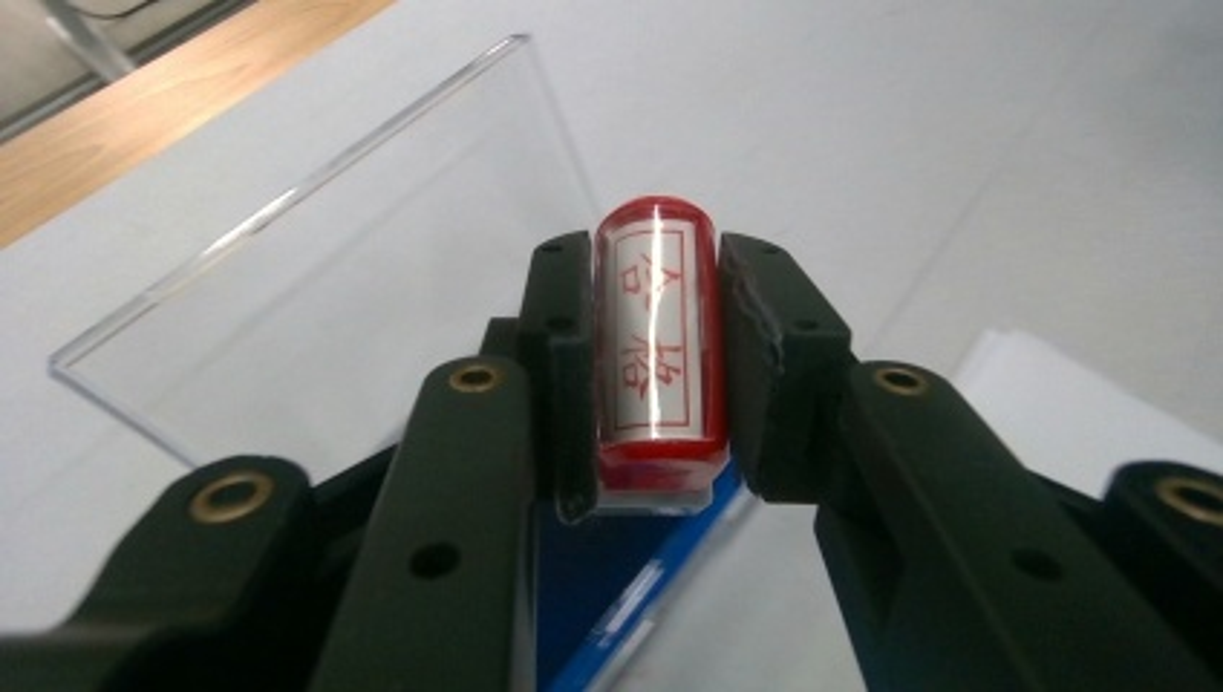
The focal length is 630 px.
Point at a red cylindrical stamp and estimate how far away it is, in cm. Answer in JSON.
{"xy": [656, 260], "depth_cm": 10.4}
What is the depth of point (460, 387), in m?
0.078
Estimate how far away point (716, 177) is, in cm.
26.8
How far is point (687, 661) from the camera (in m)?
0.177
